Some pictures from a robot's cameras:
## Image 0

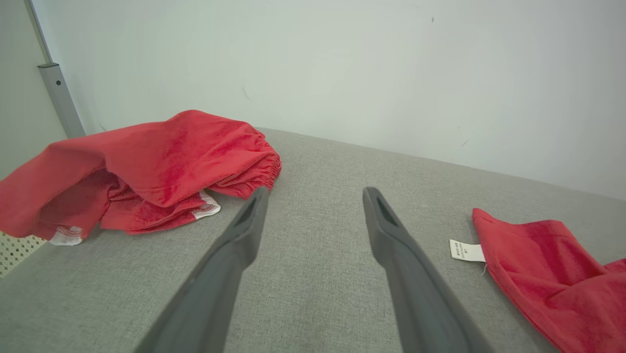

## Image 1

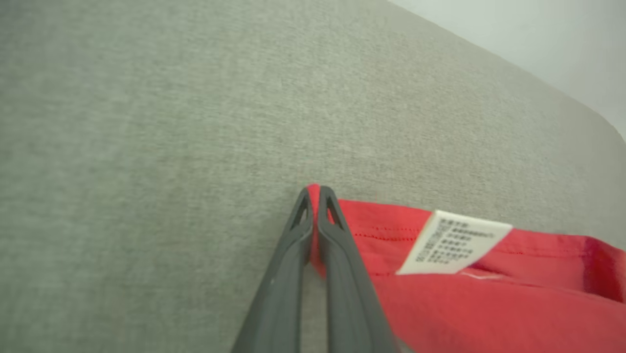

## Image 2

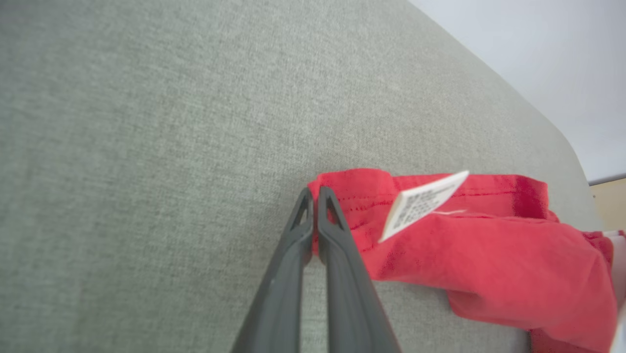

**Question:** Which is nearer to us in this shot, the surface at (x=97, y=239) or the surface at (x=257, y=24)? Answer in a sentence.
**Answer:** Pretty sure it's the surface at (x=97, y=239).

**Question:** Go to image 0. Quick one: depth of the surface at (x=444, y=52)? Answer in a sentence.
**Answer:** The surface at (x=444, y=52) sits about 0.484 m away.

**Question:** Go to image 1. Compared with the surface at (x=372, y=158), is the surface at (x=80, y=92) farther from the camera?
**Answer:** nope

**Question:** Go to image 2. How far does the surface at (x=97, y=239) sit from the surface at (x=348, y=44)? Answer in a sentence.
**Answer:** I'd say 0.175 m.

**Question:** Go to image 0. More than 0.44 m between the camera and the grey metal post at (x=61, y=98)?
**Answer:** yep

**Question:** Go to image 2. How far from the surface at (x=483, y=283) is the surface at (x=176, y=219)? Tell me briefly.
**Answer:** 0.139 m

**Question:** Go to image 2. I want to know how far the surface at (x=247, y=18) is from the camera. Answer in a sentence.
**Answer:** It's about 0.127 m away.

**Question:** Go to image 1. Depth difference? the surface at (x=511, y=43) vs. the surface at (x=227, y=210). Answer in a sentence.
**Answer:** It's 0.315 m deeper.

